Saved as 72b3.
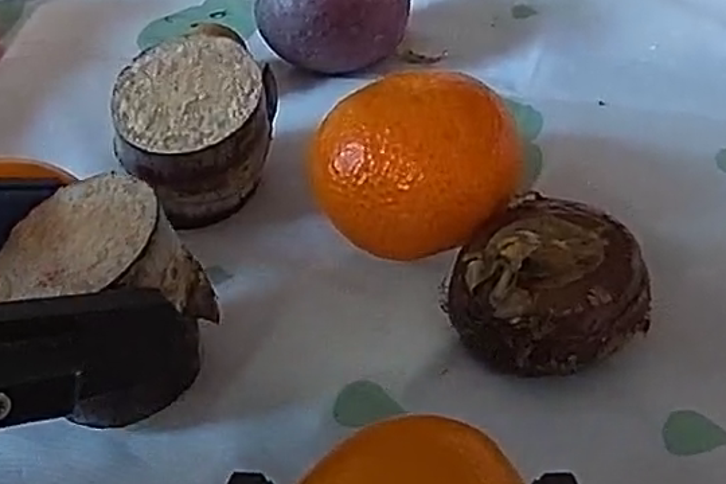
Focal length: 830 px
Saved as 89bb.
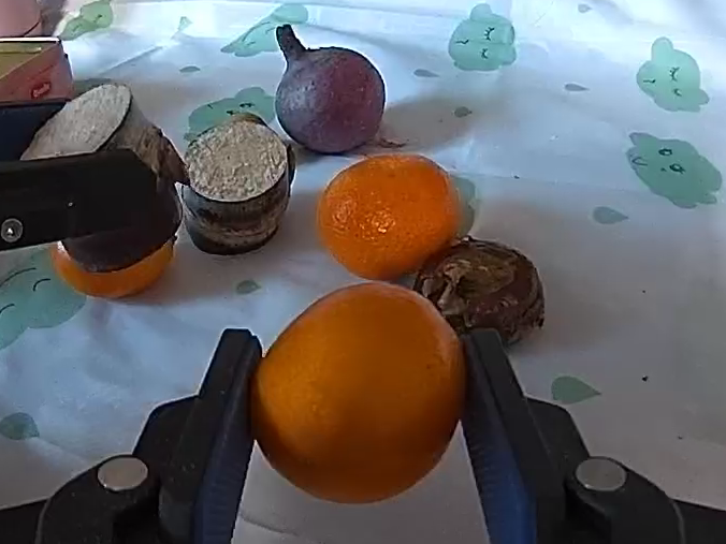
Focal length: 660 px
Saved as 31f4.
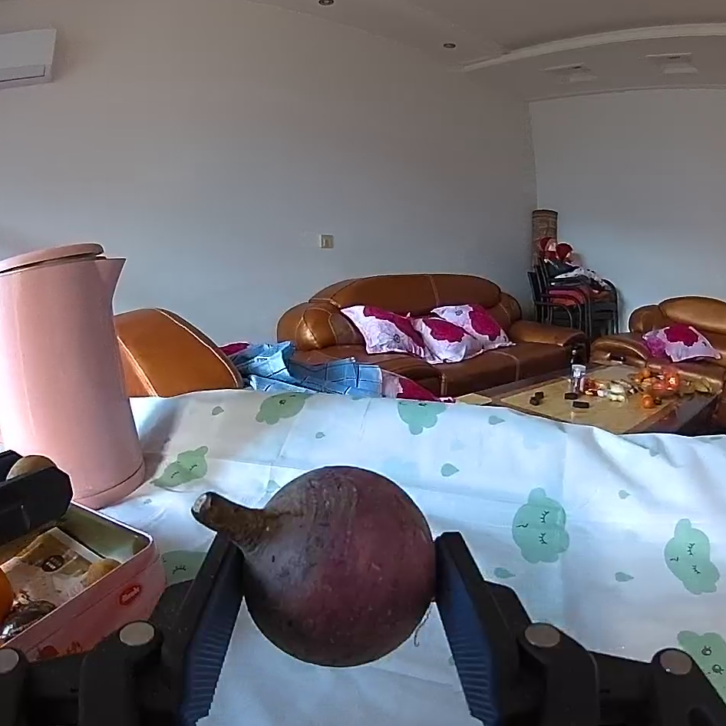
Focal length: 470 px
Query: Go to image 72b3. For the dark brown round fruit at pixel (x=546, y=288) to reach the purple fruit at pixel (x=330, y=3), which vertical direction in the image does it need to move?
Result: up
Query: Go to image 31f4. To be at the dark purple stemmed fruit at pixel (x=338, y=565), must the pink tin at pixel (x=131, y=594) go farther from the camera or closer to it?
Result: closer
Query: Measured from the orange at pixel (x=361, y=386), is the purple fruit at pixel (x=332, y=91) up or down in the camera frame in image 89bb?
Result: up
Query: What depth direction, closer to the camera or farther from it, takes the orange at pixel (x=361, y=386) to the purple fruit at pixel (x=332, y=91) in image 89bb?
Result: farther
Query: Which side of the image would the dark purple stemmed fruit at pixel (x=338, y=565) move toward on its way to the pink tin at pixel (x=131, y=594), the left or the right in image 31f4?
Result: left
